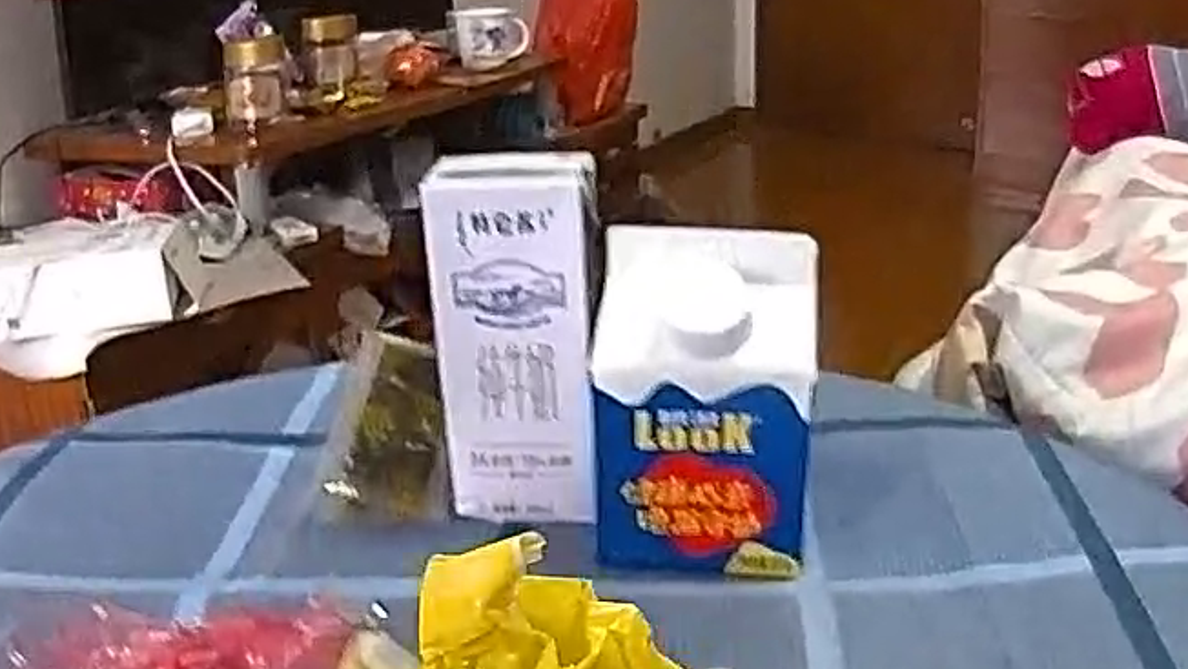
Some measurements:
Q: Is the milk carton @ <704, 363> less broad than 4.2cm? Answer yes or no.
A: No.
Q: To drag the red plastic bag @ <582, 10> across to the milk carton @ <704, 363>, does it go up or down in the image?
A: Down.
Q: When the milk carton @ <704, 363> is moved over to the red plastic bag @ <582, 10>, does it end up farther from the camera or closer to it?
A: Farther.
